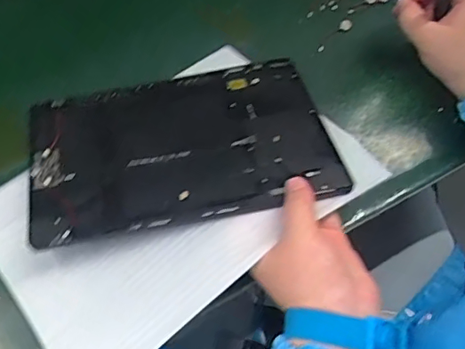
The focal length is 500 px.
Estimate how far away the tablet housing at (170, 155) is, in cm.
40.6
